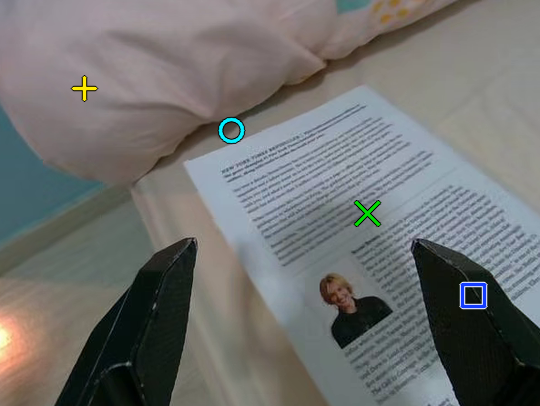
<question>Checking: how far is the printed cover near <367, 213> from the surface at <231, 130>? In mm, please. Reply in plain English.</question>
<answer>The distance separating the printed cover near <367, 213> and the surface at <231, 130> is roughly 120 mm.</answer>
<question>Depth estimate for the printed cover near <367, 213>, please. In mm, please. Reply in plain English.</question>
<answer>Measured from the camera, the printed cover near <367, 213> is 213 mm away.</answer>
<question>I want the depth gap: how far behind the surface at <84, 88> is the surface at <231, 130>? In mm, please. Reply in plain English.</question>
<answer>The surface at <231, 130> is more remote from the camera than the surface at <84, 88> by 69 mm.</answer>
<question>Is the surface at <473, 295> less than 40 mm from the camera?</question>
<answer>no</answer>
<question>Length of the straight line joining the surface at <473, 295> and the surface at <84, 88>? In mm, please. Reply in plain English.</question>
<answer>The straight-line distance between the surface at <473, 295> and the surface at <84, 88> is 211 mm.</answer>
